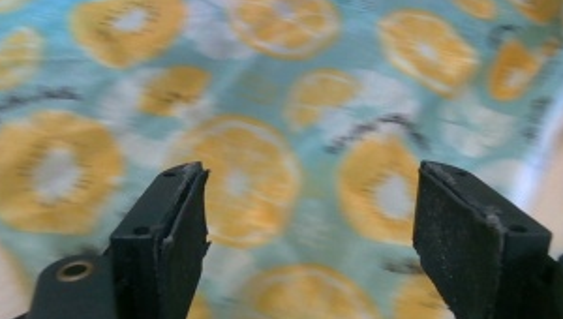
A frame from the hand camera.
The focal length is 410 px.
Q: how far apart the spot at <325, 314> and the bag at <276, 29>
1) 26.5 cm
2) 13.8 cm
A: 2)
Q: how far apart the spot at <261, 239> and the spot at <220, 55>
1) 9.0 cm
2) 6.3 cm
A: 1)
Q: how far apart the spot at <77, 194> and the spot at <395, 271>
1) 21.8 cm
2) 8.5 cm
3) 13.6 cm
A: 3)
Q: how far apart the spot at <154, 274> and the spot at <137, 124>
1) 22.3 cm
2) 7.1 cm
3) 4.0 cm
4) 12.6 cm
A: 4)
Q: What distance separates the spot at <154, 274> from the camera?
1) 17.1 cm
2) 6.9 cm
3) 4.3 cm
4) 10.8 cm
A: 2)
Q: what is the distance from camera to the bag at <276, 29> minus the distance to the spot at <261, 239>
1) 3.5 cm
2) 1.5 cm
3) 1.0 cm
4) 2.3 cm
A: 1)
